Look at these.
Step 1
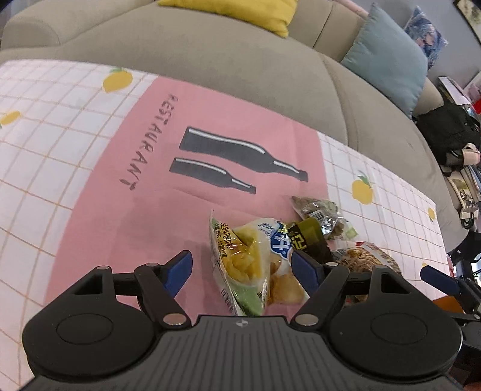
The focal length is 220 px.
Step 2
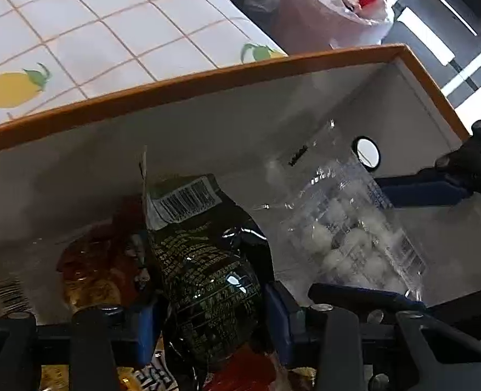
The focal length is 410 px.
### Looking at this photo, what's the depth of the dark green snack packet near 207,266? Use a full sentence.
The dark green snack packet near 207,266 appears at a camera distance of 13.4 centimetres.

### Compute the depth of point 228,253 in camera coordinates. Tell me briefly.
Point 228,253 appears at a camera distance of 14.1 centimetres.

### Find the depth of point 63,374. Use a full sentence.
From where the picture was taken, point 63,374 is about 14.8 centimetres away.

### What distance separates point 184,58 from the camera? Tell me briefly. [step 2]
Measured from the camera, point 184,58 is 28.1 centimetres away.

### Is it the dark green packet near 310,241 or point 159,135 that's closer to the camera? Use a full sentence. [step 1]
The dark green packet near 310,241 and point 159,135 differ in depth, and the closer of them is the dark green packet near 310,241.

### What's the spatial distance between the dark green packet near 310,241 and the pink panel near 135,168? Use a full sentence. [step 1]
The real-world distance between the dark green packet near 310,241 and the pink panel near 135,168 is approximately 18.2 centimetres.

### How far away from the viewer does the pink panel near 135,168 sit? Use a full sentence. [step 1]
The pink panel near 135,168 appears at a camera distance of 20.9 centimetres.

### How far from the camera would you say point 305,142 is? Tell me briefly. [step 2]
The distance between the lens and point 305,142 is 26.4 centimetres.

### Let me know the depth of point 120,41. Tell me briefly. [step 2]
The camera sees point 120,41 at a depth of 26.9 centimetres.

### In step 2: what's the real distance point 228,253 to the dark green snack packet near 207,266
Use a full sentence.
The vector from point 228,253 to the dark green snack packet near 207,266 has a length of 1.0 centimetres.

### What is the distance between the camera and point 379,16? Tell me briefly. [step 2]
Point 379,16 lies at roughly 73.3 centimetres from the camera.

